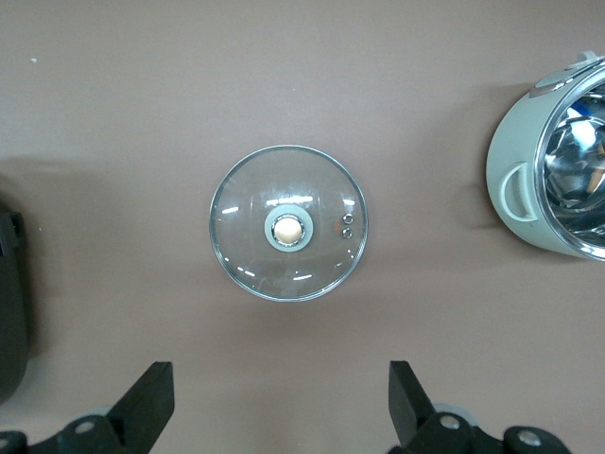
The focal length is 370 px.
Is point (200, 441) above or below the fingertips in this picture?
In the picture, point (200, 441) is below the fingertips.
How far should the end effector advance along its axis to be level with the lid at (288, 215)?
That'd be 0.375 meters.
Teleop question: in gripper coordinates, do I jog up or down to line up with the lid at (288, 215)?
Shift up.
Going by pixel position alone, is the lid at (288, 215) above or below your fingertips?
In the photo, the lid at (288, 215) is above the fingertips.
